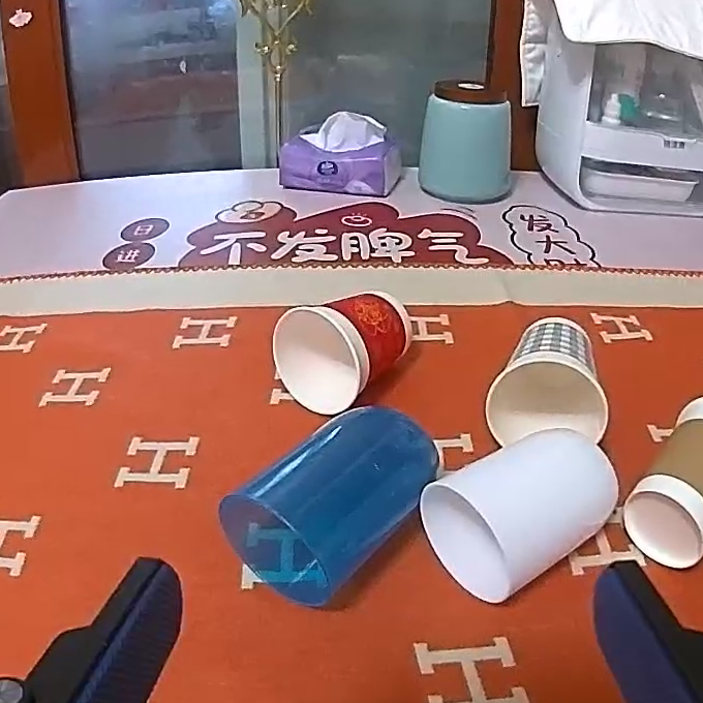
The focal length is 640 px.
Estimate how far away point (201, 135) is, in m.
0.86
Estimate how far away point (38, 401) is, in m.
0.42
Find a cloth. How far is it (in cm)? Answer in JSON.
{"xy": [656, 22], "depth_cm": 60.7}
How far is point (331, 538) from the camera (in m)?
0.28
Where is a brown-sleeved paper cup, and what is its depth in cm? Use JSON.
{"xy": [702, 479], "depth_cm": 31.0}
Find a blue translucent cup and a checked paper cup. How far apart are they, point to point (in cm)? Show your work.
Blue translucent cup: at (330, 505), depth ≈ 29.1 cm
Checked paper cup: at (547, 386), depth ≈ 37.5 cm
Offset across the image ≈ 13.4 cm
Depth offset = 37.5 − 29.1 = 8.4 cm
Distance = √(offset across the image² + depth offset²) = √(13.4² + 8.4²) = 15.8 cm
